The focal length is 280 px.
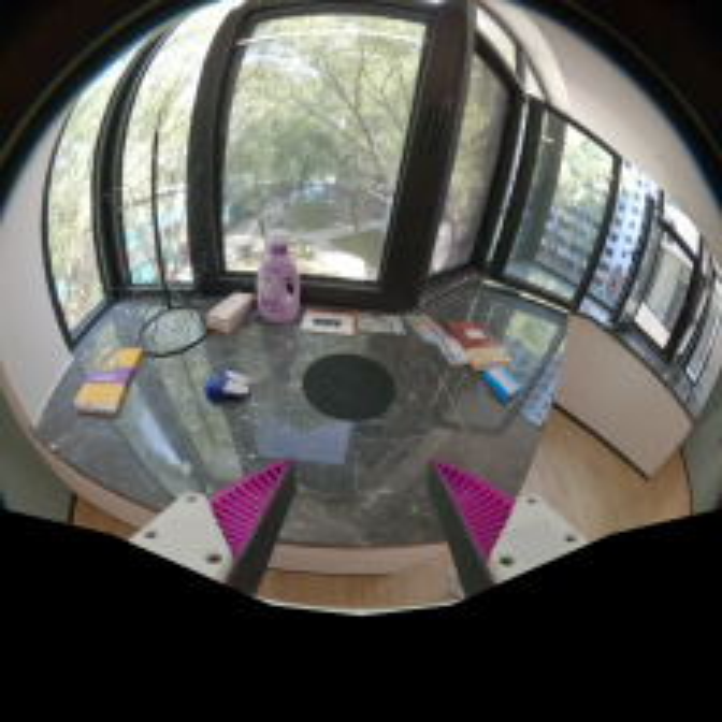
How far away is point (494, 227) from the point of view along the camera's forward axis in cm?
121.1

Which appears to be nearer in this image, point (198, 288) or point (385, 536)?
point (385, 536)

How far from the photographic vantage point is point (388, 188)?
727 millimetres

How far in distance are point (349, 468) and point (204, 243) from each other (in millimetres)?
771

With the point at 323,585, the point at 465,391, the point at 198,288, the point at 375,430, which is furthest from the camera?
the point at 323,585

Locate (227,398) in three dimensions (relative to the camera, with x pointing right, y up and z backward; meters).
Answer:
(-0.294, -0.083, -0.566)

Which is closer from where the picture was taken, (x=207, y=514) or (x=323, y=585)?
(x=207, y=514)

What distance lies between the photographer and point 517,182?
1.01m

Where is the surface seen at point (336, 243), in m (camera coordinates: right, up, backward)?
(-0.078, 0.370, -0.840)

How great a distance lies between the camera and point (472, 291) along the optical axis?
1239 millimetres

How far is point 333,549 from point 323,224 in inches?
33.12

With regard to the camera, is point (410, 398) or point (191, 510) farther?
point (410, 398)

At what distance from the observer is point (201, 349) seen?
67.7 centimetres

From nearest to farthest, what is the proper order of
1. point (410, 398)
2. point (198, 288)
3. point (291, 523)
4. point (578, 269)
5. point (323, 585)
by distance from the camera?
point (291, 523) → point (410, 398) → point (198, 288) → point (323, 585) → point (578, 269)

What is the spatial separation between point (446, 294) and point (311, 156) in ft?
2.55

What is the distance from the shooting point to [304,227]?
798 millimetres

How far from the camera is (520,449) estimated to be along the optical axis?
57.2 cm

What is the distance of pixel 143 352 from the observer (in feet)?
2.05

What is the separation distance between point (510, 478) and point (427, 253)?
66.8 centimetres

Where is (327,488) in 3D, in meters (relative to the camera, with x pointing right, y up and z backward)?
(-0.060, -0.225, -0.458)

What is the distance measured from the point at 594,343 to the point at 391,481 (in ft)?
6.42

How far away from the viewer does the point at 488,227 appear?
1.22m

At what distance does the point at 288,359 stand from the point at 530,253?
4.354ft
